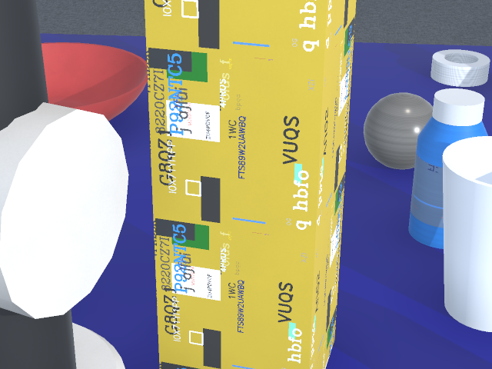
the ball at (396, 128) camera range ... 64.3 cm
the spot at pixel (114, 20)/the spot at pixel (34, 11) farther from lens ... the spot at pixel (114, 20)
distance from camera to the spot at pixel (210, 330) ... 41.1 cm
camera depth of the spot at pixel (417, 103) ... 65.0 cm
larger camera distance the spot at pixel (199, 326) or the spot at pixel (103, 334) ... the spot at pixel (103, 334)
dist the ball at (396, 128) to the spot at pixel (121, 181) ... 31.9 cm
